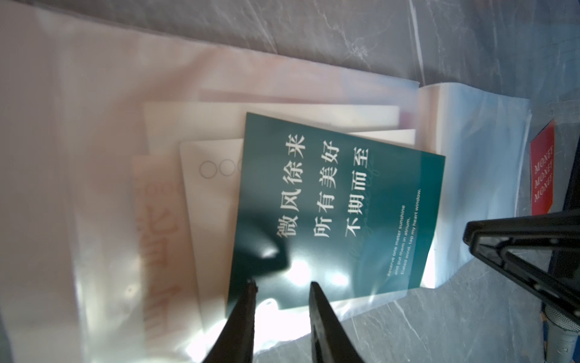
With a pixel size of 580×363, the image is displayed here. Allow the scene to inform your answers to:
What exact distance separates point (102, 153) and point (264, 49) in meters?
0.084

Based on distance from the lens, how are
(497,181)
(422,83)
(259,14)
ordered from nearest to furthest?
(259,14) < (422,83) < (497,181)

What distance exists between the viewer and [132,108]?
83mm

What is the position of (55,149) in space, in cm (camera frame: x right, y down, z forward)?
(-8.3, -1.0, 7.4)

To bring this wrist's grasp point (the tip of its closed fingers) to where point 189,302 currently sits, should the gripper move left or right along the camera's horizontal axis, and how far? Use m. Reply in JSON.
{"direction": "left", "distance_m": 0.045}

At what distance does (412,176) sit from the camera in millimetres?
134

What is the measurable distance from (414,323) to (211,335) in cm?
19.4

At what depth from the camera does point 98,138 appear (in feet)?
0.259

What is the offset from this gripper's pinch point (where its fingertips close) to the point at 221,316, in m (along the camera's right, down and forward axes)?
(-0.031, 0.013, 0.004)

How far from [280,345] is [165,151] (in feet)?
0.406

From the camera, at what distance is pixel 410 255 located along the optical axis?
0.466 ft

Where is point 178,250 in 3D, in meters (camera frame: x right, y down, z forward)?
(-0.048, 0.031, 0.093)

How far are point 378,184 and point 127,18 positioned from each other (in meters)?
0.141

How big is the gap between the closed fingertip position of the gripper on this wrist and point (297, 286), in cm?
2.0

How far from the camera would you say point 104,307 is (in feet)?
0.281

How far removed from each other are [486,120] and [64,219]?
28.1cm

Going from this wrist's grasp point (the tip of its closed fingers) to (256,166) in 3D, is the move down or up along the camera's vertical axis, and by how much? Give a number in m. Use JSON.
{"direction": "up", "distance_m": 0.056}

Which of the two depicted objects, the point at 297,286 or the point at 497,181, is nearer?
the point at 297,286

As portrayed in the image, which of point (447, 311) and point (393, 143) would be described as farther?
point (447, 311)

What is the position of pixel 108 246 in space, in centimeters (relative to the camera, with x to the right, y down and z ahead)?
(-7.2, 2.7, 8.4)

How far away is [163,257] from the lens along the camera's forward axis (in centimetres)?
9.2

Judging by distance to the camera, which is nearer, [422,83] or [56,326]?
[56,326]

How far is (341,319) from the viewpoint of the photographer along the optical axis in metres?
0.136

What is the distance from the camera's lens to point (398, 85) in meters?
0.141

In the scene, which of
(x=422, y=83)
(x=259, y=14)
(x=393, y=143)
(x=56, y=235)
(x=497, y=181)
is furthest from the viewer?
(x=497, y=181)

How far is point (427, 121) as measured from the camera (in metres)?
0.143

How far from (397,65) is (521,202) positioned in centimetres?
30.6
